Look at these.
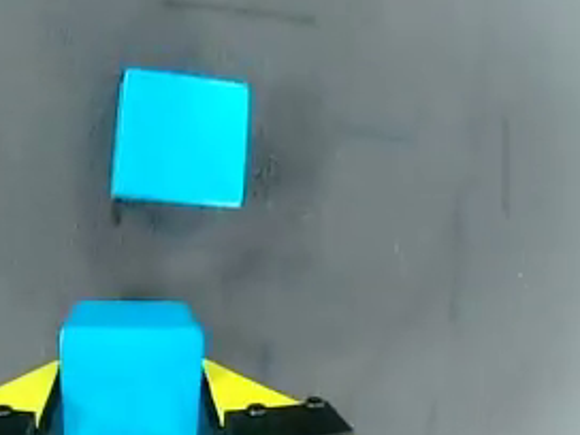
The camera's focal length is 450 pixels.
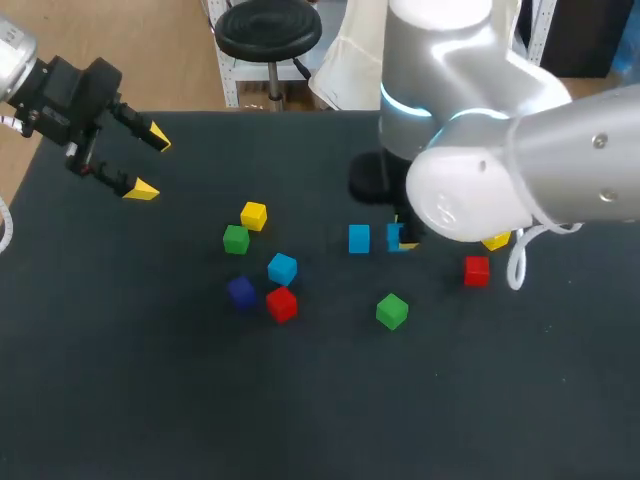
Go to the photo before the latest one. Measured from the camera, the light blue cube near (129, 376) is 0.08 meters away.
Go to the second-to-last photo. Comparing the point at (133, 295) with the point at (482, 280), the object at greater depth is the point at (482, 280).
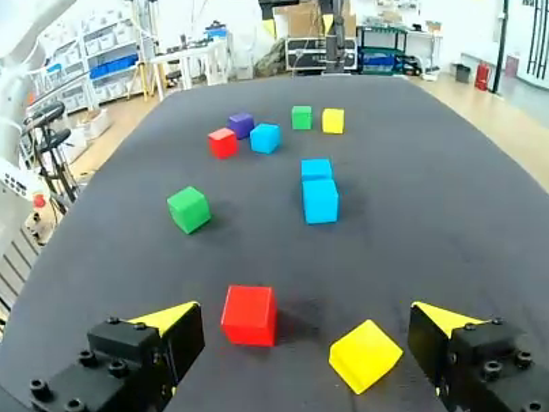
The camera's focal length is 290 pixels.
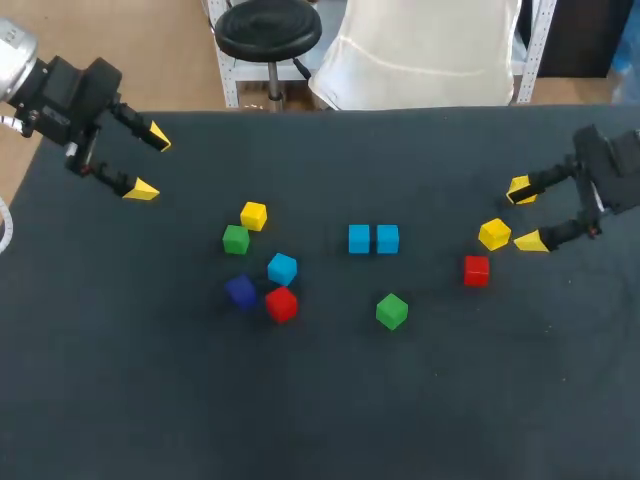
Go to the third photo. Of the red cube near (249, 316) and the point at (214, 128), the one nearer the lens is the red cube near (249, 316).
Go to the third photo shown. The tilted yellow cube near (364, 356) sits 0.14 meters from the camera.
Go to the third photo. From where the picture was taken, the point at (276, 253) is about 0.25 meters away.
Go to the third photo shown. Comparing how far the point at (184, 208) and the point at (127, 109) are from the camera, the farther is the point at (127, 109).
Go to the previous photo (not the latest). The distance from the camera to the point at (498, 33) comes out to 2.80 meters.
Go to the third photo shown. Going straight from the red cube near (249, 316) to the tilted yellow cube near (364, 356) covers 0.07 meters.
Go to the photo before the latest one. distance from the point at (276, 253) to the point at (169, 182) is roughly 0.19 meters
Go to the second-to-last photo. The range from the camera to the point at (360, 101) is 0.54 meters.
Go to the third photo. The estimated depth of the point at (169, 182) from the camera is 0.36 meters.
